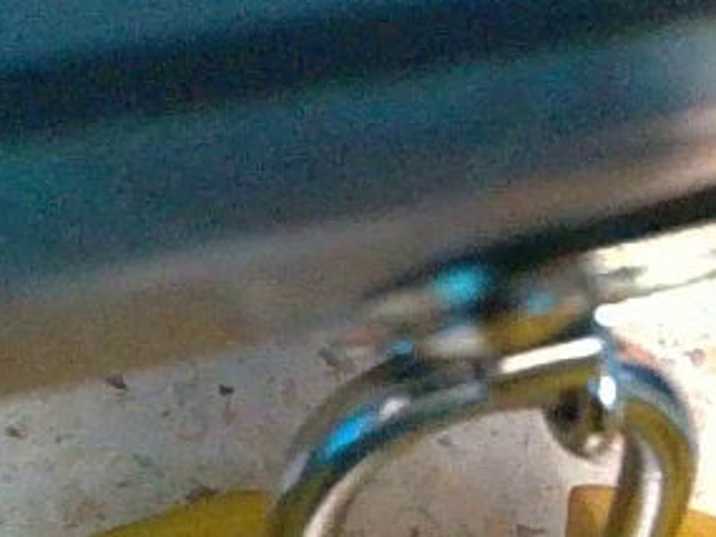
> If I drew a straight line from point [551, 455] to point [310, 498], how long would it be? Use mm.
51 millimeters
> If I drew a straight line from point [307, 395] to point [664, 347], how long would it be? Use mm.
39 millimeters
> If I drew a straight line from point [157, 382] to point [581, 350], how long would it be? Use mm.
55 millimeters
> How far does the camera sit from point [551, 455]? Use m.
0.103 meters
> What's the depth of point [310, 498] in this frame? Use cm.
5.8 centimeters
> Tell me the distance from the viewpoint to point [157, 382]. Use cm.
10.0 centimeters
